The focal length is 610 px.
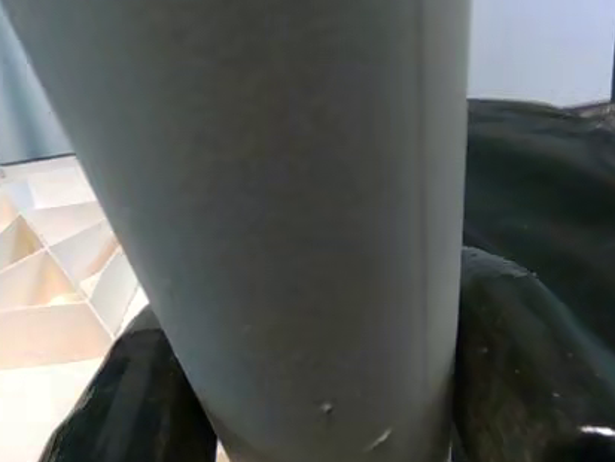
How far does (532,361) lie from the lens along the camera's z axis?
0.062 meters

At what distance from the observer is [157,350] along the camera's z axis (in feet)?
0.222

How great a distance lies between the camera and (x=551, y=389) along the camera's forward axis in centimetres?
5.9

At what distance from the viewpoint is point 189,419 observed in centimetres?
6.6

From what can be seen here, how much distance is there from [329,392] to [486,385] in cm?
1.9

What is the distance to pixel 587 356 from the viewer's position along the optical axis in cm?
6.1

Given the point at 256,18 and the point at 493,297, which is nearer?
the point at 256,18

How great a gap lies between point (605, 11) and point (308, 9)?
660mm

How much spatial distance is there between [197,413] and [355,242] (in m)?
0.031

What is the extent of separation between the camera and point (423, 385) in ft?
0.214

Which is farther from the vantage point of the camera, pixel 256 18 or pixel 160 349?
pixel 160 349

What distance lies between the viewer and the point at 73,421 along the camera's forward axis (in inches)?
2.43

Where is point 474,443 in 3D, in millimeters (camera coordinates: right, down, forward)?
(19, 24, 70)

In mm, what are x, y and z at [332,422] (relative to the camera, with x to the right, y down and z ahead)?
(3, 20, 62)

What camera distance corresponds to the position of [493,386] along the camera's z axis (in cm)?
6.6

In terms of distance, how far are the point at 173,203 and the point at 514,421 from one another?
4.0cm

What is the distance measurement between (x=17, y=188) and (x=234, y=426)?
51.1cm

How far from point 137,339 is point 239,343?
0.019 meters

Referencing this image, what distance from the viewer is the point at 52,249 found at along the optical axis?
0.387 meters

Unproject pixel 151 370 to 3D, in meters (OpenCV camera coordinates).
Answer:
(-0.017, 0.015, 0.065)
